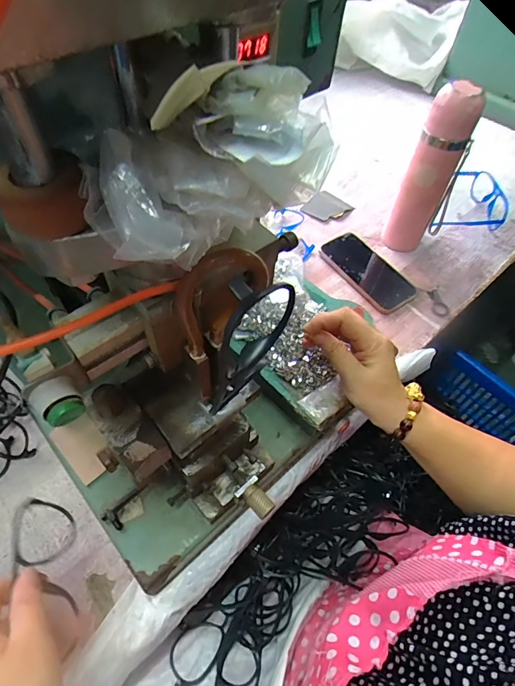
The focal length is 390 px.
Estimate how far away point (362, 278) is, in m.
0.624
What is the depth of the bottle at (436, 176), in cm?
56.7
